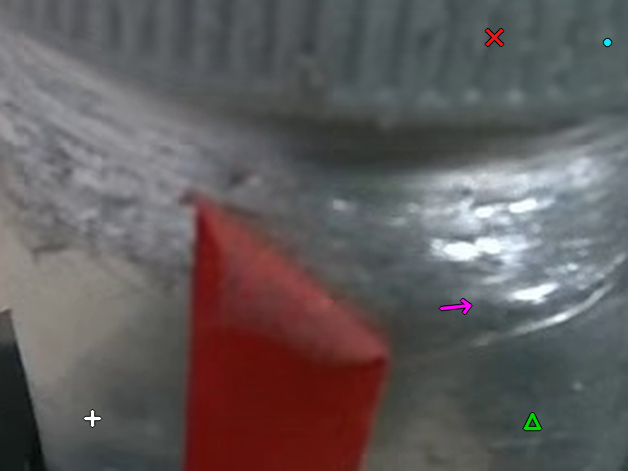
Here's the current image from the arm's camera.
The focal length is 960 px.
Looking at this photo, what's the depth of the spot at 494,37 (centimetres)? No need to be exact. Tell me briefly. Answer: Approximately 5 centimetres.
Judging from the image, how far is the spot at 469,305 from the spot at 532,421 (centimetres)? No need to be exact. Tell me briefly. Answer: approx 1 centimetre
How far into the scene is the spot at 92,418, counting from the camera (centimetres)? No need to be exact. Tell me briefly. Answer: Roughly 6 centimetres.
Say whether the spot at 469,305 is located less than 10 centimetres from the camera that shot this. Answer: yes
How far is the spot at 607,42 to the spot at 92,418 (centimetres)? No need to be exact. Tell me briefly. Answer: ~4 centimetres
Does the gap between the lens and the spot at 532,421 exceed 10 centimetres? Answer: no
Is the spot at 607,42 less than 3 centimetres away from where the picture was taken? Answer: no
